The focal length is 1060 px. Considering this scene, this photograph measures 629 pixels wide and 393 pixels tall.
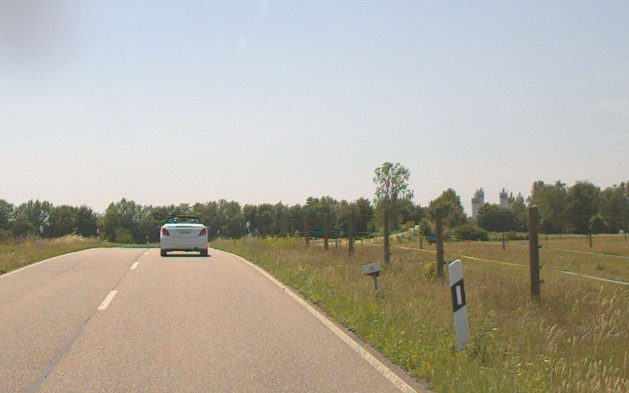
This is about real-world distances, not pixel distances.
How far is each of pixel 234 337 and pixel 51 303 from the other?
5396 millimetres

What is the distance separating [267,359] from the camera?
415 inches

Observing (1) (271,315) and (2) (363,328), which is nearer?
(2) (363,328)

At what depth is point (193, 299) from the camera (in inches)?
673

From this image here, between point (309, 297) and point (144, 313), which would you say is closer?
point (144, 313)

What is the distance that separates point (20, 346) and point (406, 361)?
408 cm

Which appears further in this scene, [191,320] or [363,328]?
[191,320]

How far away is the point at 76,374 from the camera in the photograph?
9.26 m

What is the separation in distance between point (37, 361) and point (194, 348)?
1.84 meters

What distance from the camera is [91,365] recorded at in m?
10.00

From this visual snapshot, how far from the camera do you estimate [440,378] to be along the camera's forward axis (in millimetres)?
9090

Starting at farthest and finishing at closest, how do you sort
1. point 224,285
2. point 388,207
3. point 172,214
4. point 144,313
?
point 172,214 > point 388,207 > point 224,285 > point 144,313

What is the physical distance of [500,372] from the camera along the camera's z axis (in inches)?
335

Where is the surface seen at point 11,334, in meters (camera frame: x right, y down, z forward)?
(-3.55, 1.55, 12.21)

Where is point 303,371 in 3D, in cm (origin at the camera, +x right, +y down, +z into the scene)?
(-10, 153, 979)

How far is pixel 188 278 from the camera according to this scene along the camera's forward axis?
22.3 metres

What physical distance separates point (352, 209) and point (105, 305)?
46.8 feet

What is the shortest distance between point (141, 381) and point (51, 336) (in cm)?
341

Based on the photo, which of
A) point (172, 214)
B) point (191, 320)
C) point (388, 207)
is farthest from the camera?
point (172, 214)

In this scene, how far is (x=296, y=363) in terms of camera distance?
33.7 feet

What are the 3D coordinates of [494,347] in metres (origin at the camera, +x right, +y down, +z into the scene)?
(1.71, 1.37, 10.34)

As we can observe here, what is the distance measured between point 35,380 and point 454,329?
4015 mm

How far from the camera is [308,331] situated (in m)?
12.9
